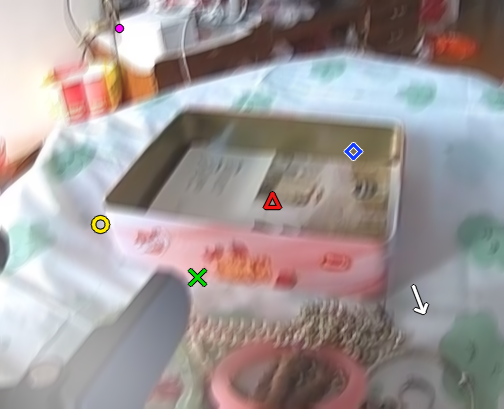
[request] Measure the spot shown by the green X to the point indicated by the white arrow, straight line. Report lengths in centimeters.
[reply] 14.8
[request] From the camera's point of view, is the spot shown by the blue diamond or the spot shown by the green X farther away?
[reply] spot shown by the blue diamond
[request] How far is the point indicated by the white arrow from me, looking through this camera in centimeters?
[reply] 26.3
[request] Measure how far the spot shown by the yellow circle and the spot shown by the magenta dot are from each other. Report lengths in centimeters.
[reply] 110.5
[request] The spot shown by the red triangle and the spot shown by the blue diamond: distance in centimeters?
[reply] 8.6
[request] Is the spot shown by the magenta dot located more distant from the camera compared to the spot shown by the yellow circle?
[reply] Yes.
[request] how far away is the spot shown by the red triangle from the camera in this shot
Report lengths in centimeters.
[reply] 36.8
